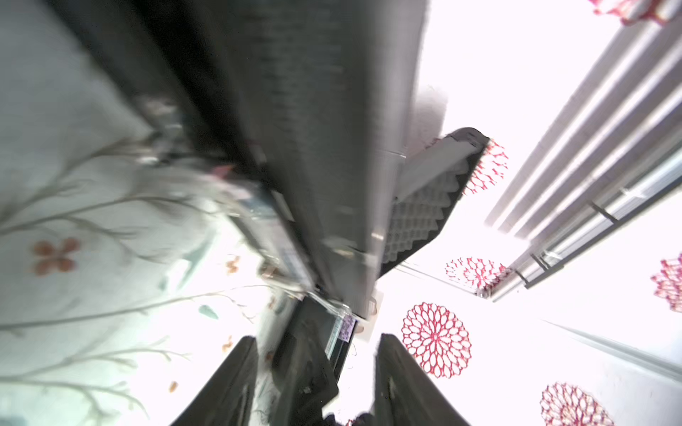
Is the spot at pixel (206, 243) further back in the scene than the spot at pixel (155, 237)? (Y/N)

Y

Is the spot at pixel (126, 388) further back in the scene than the spot at pixel (546, 240)? (Y/N)

N

Is the spot at pixel (540, 135) further back in the scene than the spot at pixel (454, 168)? (Y/N)

Y

Check: the spot at pixel (117, 126) nearer than 18 centimetres to camera? (Y/N)

Y

Q: distance between the spot at pixel (126, 388) and the spot at pixel (546, 240)? Round it. Write numbers in words.

sixty-nine centimetres

